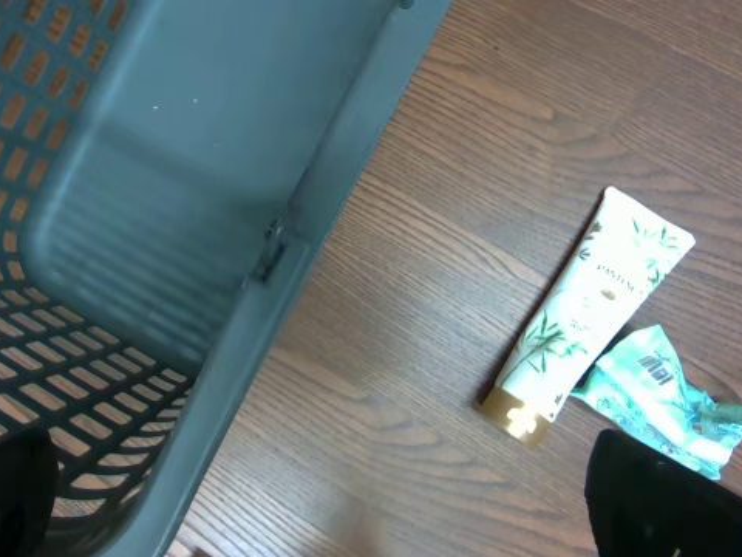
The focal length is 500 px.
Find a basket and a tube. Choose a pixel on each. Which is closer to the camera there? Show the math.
Basket: pixel (93, 153), depth ≈ 46.3 cm
Tube: pixel (633, 246), depth ≈ 39.0 cm
Depths: 39.0 < 46.3
Answer: tube
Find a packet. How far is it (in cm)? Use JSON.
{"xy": [637, 389], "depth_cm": 37.8}
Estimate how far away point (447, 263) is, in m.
0.425
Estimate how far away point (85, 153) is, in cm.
46.4
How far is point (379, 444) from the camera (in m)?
0.428
